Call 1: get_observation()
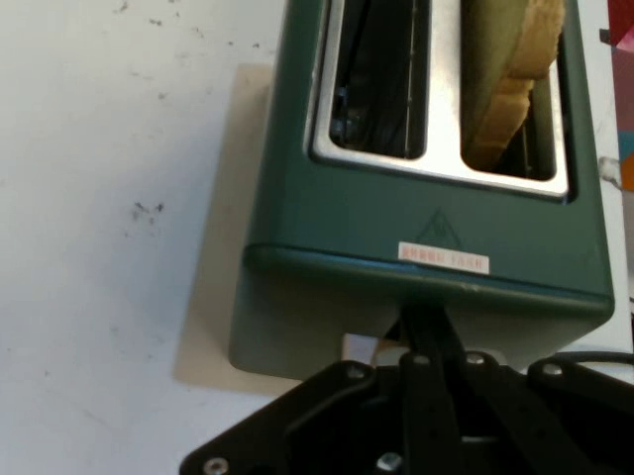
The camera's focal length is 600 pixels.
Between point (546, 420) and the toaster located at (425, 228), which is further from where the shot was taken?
The toaster located at (425, 228)
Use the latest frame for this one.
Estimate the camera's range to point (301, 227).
0.192 m
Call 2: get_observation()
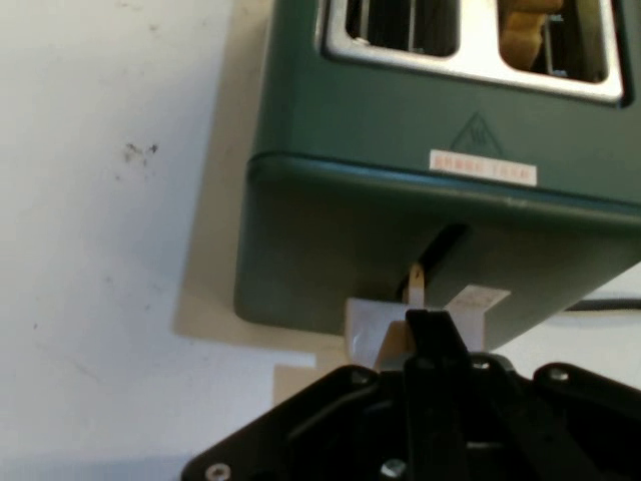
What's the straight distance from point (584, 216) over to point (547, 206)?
0.011 m
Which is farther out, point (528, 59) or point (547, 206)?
Point (528, 59)
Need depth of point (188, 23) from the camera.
0.374 m
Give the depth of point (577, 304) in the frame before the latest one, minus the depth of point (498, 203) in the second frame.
0.031 m
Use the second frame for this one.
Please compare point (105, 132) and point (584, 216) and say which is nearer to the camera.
Point (584, 216)
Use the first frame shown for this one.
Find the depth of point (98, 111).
0.389 m
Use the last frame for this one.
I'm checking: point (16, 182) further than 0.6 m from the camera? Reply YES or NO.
NO
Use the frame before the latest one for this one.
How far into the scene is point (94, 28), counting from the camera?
0.417 m
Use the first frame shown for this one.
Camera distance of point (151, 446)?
0.308 m
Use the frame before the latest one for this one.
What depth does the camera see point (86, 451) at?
0.303 m
